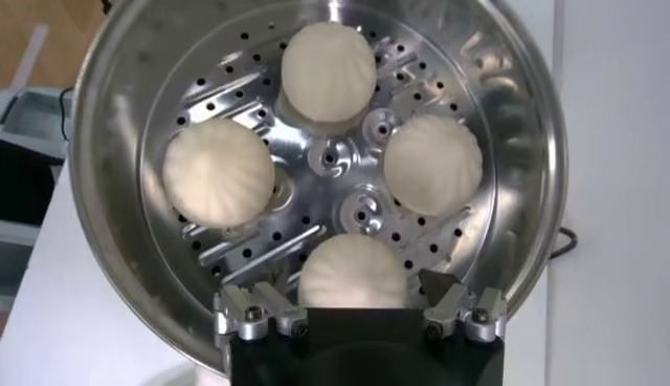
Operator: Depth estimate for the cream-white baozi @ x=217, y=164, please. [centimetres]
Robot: 21.6 cm
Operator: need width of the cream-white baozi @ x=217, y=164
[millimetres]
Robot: 71 mm
